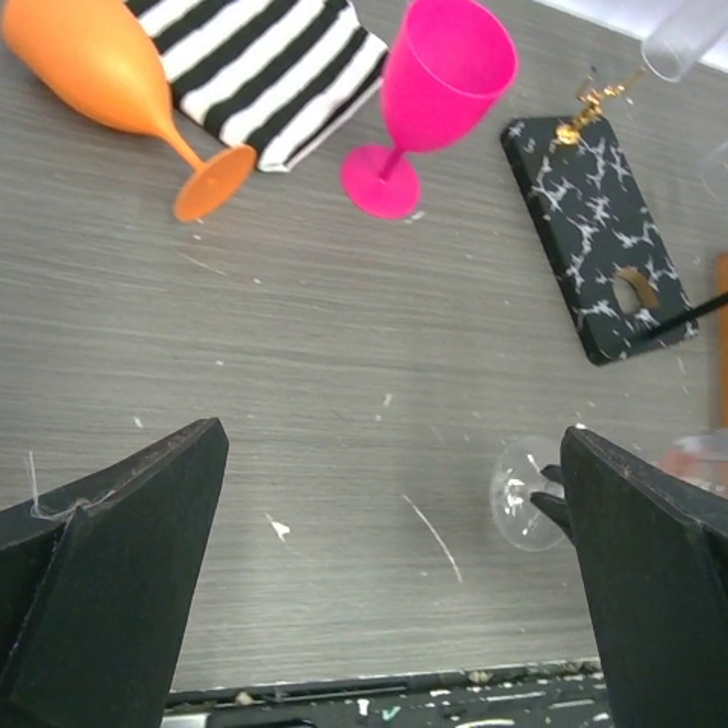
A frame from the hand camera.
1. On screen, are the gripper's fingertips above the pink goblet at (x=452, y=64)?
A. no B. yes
A
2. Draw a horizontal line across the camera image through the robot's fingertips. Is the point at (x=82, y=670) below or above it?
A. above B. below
B
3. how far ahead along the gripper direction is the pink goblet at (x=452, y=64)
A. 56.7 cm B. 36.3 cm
B
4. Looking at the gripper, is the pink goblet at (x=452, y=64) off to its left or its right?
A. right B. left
A
